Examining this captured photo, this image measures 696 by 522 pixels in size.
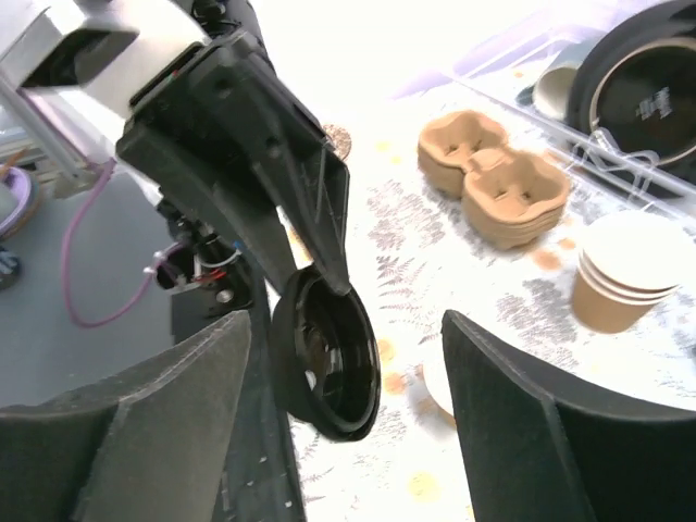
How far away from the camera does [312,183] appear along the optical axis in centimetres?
22.6

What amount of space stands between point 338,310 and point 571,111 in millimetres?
505

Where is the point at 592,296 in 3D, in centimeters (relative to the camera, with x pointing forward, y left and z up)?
(41.1, -23.6, -3.0)

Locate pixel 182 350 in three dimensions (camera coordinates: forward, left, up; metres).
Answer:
(0.105, 0.041, -0.021)

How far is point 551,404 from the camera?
0.07 metres

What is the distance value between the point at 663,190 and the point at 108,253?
765 mm

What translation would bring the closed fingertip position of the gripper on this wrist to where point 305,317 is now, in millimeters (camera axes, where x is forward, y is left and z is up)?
(61, 20, -6)

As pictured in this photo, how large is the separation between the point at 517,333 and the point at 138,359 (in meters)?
0.46

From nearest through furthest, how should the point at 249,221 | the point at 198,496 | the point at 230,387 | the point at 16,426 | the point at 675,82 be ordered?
the point at 16,426 < the point at 198,496 < the point at 230,387 < the point at 249,221 < the point at 675,82

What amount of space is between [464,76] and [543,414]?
848 mm

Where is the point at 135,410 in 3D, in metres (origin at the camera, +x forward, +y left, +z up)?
(0.071, 0.036, -0.024)

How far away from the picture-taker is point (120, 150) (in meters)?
0.20

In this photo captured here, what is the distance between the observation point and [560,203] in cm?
47.2

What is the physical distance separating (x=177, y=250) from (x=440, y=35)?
22.66 inches

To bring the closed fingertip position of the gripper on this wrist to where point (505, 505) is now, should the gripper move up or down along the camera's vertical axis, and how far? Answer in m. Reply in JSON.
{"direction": "down", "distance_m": 0.031}

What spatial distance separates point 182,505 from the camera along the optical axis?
91 millimetres

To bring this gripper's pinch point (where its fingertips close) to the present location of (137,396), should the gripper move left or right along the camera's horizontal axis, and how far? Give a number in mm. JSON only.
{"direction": "left", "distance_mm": 37}

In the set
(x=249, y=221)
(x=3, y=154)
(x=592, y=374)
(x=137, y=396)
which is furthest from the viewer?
(x=3, y=154)

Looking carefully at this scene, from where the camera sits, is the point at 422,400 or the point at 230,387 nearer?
the point at 230,387

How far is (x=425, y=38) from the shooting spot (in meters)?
0.74

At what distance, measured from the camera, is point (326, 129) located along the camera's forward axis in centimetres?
65.6

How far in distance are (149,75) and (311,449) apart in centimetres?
37.0

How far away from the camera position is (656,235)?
39.6 cm

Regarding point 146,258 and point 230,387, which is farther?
point 146,258

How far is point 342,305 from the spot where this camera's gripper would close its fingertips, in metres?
0.09

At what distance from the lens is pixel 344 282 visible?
21.6 centimetres

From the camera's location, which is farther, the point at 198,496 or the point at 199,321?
the point at 199,321
